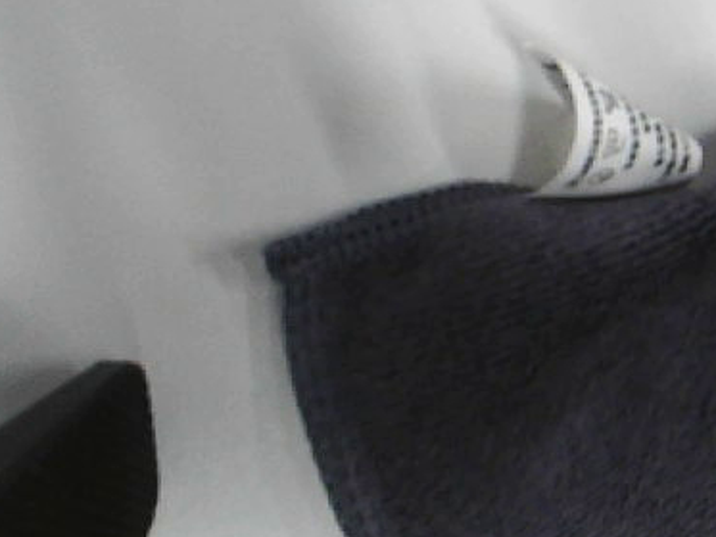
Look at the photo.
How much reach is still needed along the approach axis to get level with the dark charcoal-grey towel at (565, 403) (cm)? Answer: roughly 2.2 cm
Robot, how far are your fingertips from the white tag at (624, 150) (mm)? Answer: roughly 43 mm
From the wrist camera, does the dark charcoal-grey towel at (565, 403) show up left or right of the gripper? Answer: right
